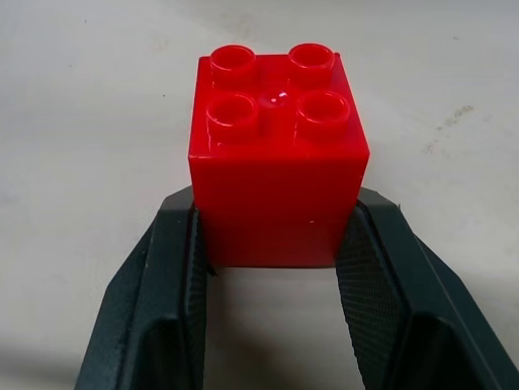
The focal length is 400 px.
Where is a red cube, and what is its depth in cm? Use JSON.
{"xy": [280, 151], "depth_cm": 6.9}
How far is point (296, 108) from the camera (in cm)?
7.0
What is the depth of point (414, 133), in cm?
12.2
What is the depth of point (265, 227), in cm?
8.1
